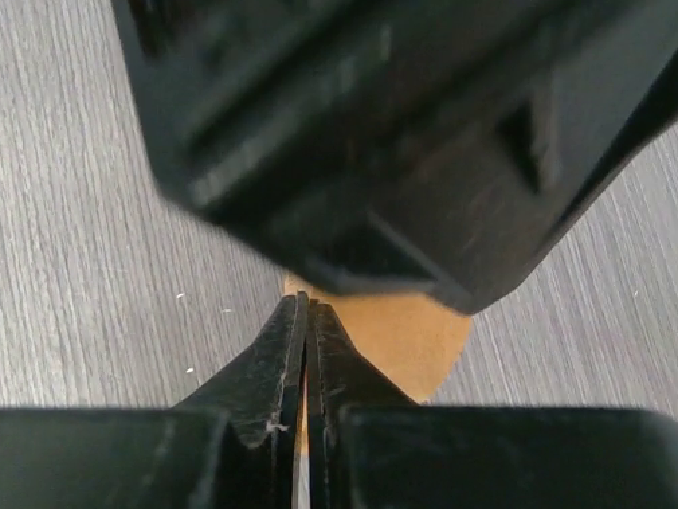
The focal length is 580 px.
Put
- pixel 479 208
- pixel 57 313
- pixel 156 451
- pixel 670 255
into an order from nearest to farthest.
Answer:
pixel 156 451 → pixel 479 208 → pixel 57 313 → pixel 670 255

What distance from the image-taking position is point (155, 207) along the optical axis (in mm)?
274

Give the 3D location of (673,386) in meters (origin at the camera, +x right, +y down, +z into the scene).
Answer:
(0.198, 0.078, 0.350)

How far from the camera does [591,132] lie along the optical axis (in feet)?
0.242

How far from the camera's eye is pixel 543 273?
336mm

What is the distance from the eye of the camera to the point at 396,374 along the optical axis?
16.7cm

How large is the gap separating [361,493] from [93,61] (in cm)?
29.4

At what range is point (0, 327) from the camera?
0.243 meters

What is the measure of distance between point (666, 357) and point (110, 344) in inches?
12.33

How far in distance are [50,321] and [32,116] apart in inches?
3.79

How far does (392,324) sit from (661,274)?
0.896ft

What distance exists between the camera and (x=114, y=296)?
10.26 inches

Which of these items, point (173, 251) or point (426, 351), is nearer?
point (426, 351)

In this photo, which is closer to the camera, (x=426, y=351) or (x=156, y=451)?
(x=156, y=451)

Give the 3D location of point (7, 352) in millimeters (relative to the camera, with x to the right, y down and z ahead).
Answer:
(-142, 42, 242)

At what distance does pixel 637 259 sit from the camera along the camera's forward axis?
0.359 meters

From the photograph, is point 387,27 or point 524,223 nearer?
point 387,27

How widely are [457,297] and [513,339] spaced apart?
0.755 ft

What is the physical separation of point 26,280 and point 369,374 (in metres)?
0.212

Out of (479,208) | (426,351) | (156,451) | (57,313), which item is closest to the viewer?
(156,451)

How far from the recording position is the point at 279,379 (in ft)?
0.295

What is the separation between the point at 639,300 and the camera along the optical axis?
0.354 metres

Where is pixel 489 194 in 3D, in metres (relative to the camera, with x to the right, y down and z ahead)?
(0.020, -0.008, 0.077)
